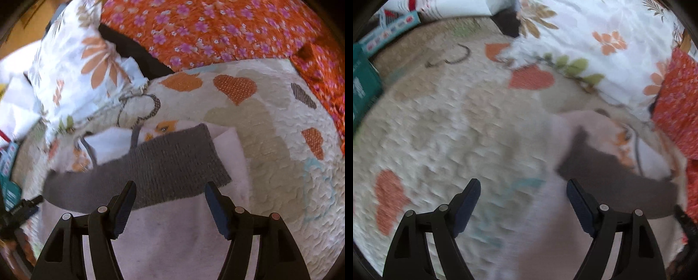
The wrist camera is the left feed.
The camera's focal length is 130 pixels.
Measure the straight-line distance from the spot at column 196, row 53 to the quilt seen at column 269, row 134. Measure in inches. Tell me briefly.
11.0 inches or so.
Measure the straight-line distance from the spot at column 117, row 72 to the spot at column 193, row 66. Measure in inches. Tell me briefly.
8.2 inches or so.
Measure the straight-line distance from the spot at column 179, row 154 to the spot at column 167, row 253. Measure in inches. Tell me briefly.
4.2 inches or so.
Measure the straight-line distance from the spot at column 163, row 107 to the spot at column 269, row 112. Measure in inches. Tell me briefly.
7.5 inches or so.
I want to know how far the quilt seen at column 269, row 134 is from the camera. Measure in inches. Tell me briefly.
That's 6.1 inches.
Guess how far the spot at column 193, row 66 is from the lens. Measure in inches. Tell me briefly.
Somewhere near 12.8 inches.
